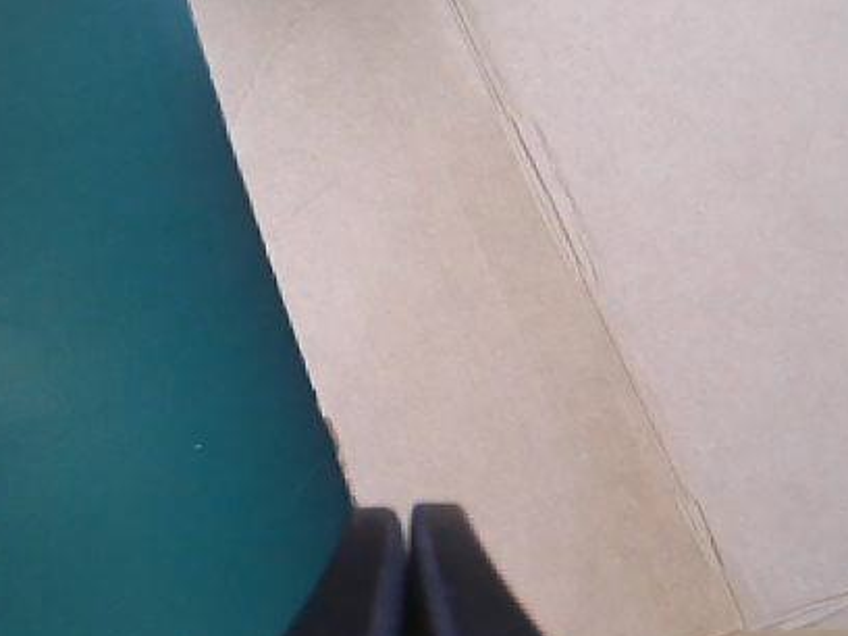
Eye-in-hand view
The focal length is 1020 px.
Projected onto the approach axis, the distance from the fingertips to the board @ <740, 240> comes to 0.213 metres.
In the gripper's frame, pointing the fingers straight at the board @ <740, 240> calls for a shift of 0.109 metres to the right and 0.023 metres down.
